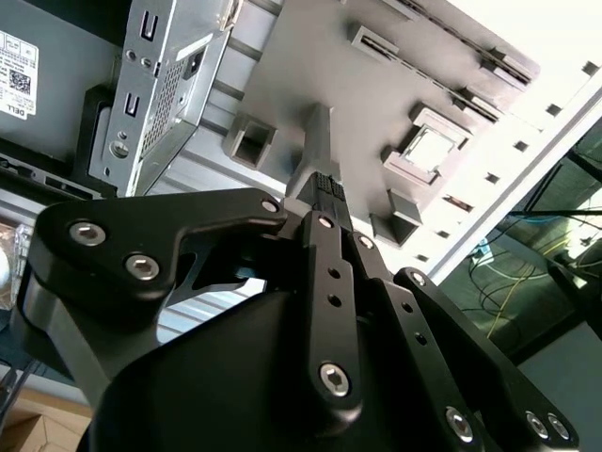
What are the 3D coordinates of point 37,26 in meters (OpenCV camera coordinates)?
(-0.125, -0.093, 0.175)

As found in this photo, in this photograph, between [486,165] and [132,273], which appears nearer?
[132,273]

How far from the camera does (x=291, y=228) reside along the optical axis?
121mm

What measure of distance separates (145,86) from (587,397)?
6.346 feet

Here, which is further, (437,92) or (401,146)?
(401,146)

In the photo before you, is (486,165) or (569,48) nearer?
(569,48)

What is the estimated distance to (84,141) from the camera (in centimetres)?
19.4

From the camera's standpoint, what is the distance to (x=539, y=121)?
34.7 centimetres

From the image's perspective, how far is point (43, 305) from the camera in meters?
0.073

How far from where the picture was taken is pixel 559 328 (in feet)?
5.418

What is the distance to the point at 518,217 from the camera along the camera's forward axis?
123.8cm

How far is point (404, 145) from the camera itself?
0.358 metres

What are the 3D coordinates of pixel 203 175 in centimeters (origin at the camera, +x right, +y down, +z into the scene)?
(-10.2, -5.1, 39.4)

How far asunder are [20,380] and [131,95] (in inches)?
26.84

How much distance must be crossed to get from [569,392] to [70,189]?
6.451ft

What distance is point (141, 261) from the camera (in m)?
0.073

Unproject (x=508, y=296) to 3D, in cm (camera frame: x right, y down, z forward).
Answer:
(88.8, 30.7, 157.3)

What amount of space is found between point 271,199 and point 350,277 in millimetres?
38

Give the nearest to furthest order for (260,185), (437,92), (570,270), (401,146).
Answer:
(437,92), (401,146), (260,185), (570,270)

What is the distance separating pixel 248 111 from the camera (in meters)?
0.349

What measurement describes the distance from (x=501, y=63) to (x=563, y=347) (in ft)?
5.910

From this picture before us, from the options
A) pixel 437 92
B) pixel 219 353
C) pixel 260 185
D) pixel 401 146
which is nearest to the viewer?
pixel 219 353

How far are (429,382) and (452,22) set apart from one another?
31.4 centimetres
